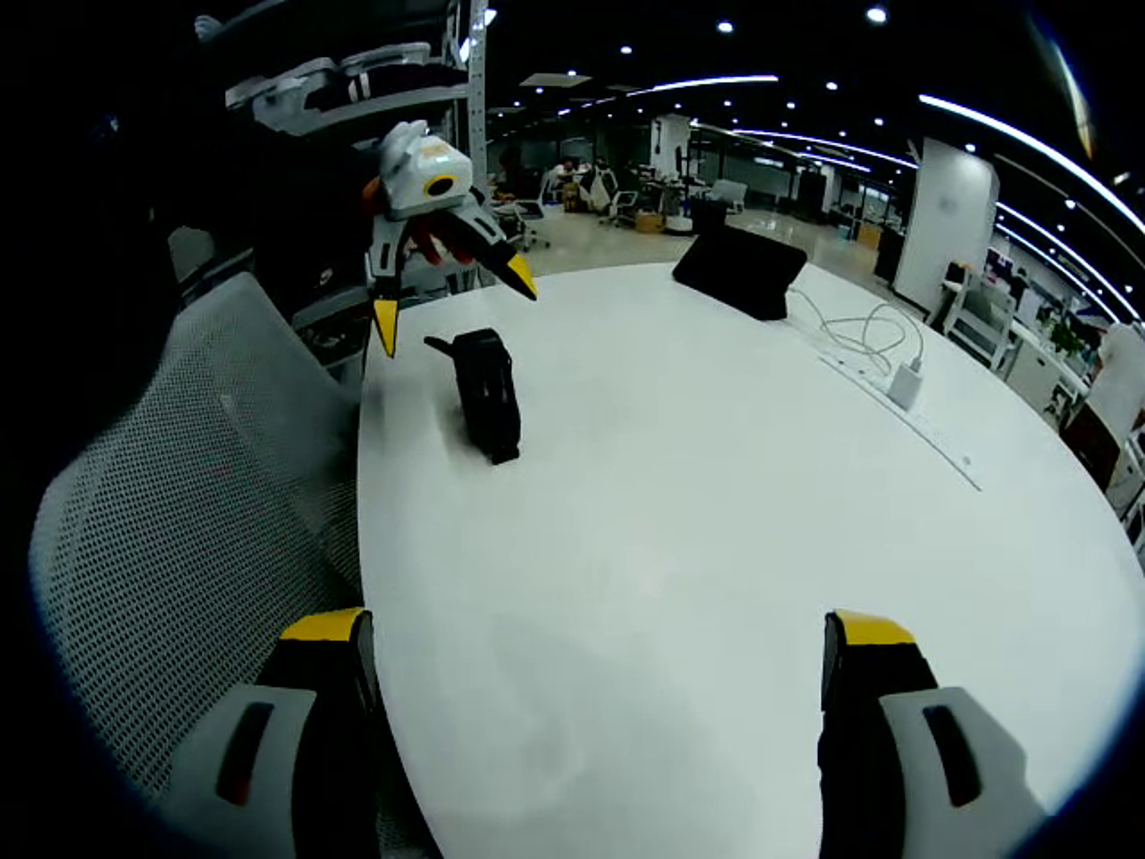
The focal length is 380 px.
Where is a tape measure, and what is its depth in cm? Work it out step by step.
Position in the image: (485, 389)
Edges: (461, 335), (517, 457)
Span in pixels = sqrt((517 - 461)**2 + (457 - 335)**2) = 134 px
Actual span ~ 11.3 cm
Depth = focal length * actual span / span in pixels = 380 * 11.3 / 134 = 32.0 cm
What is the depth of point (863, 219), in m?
3.88
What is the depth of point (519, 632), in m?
0.20
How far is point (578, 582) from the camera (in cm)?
23.1
